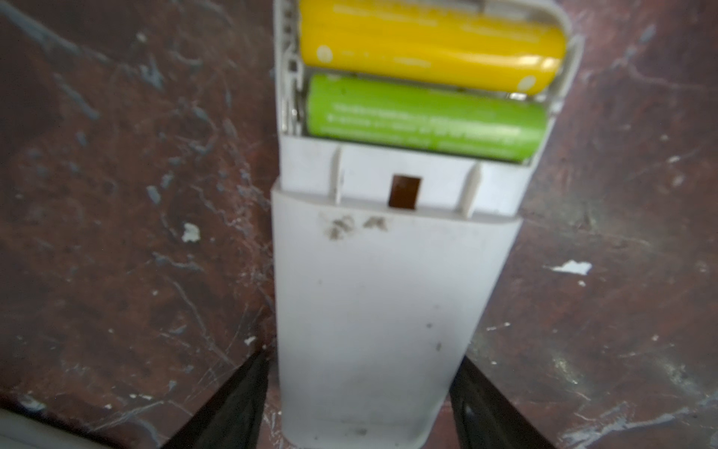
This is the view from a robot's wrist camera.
[request] Is the x-value of the green battery seen at <370, 111> larger than that of the yellow battery seen at <492, 63> in the image?
A. no
B. yes
[reply] A
[request] If the picture were rotated 90 degrees to the left, would the yellow battery seen at <492, 63> sit above or below the green battery seen at <370, 111>?
A. below
B. above
[reply] B
